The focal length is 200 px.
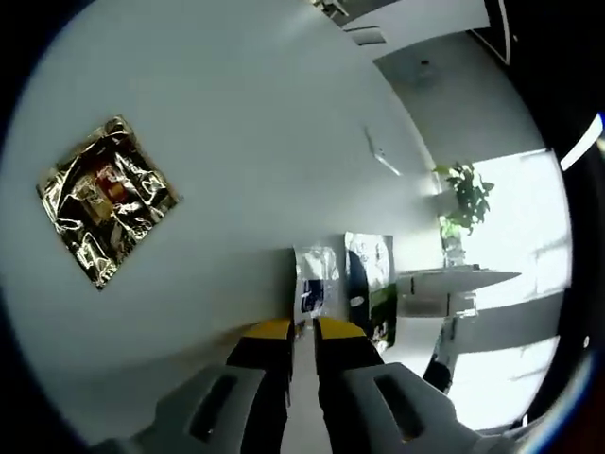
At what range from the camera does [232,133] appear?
4.35 inches

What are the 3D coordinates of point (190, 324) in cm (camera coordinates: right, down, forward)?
(-5.6, 4.8, 7.7)

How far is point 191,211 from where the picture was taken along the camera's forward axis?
0.290ft

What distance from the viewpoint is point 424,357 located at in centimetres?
42.9

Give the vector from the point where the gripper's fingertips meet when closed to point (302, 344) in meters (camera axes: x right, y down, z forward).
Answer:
(-0.001, 0.032, -0.001)

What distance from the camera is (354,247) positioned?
0.604ft

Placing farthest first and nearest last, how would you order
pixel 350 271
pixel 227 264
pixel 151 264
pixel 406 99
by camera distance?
pixel 406 99 > pixel 350 271 > pixel 227 264 > pixel 151 264

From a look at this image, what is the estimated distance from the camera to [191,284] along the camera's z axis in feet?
0.271

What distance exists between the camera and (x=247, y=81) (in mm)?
123

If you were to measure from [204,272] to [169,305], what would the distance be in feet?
0.083

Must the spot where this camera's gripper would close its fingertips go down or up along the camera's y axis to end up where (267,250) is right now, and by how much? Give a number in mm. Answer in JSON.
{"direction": "up", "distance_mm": 37}

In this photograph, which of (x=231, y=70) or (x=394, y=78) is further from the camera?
(x=394, y=78)

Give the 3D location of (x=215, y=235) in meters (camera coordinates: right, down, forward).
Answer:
(-0.047, 0.005, 0.096)

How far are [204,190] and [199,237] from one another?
0.025 metres

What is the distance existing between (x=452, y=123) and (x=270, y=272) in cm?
281.4

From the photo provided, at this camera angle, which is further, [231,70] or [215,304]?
[231,70]

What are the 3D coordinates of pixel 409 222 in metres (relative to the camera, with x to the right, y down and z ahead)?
(0.208, -0.009, 0.367)

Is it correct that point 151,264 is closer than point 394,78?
Yes

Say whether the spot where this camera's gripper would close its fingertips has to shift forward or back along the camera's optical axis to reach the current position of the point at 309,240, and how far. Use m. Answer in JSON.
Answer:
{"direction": "forward", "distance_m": 0.022}

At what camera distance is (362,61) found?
441 mm

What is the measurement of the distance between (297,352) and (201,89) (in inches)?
7.43

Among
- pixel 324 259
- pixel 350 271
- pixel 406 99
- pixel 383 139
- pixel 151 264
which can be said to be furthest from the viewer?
pixel 406 99

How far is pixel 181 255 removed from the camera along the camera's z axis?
0.268 ft

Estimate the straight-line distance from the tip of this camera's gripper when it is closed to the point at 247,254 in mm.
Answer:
49

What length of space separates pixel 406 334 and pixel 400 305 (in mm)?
130

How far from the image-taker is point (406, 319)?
11.68 inches

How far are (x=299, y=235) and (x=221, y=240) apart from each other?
5.7 centimetres
